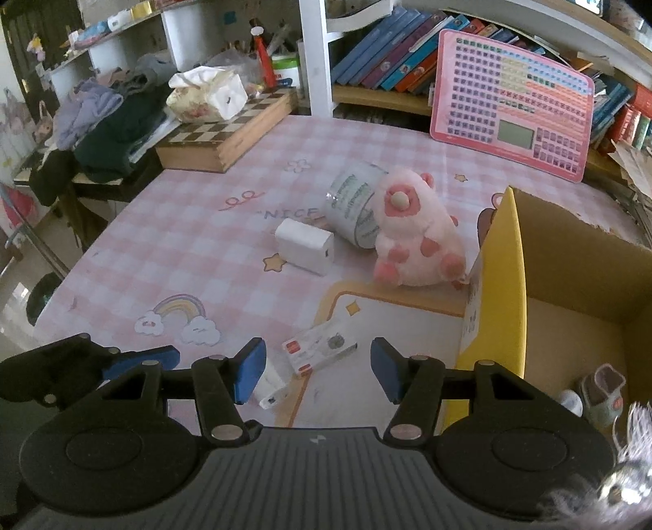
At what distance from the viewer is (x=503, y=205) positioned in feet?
0.646

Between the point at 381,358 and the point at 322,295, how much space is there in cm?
17.2

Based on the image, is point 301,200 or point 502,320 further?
point 301,200

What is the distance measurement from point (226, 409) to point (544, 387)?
0.907ft

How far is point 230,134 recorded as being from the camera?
0.423m

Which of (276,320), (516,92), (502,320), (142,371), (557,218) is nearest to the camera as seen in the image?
(142,371)

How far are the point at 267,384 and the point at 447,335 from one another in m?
0.160

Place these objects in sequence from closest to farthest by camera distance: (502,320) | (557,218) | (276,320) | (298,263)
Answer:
(502,320) → (557,218) → (276,320) → (298,263)

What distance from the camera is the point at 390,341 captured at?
25.1 cm

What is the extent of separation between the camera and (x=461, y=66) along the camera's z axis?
15.12 inches

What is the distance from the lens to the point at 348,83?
560 mm

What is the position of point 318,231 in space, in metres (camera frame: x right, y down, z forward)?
(0.003, -0.036, 0.278)

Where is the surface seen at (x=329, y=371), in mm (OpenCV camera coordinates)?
(12, 81, 239)

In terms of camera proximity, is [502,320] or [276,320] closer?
[502,320]

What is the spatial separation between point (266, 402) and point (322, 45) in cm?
54.0

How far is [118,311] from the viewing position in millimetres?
289

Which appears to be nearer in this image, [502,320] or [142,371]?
[142,371]

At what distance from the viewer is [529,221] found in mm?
201

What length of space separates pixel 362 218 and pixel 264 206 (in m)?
0.159

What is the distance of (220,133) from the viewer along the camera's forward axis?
1.396ft

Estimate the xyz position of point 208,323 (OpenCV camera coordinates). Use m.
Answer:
(-0.102, 0.049, 0.275)

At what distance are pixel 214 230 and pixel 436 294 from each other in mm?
263

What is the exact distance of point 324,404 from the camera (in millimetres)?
222
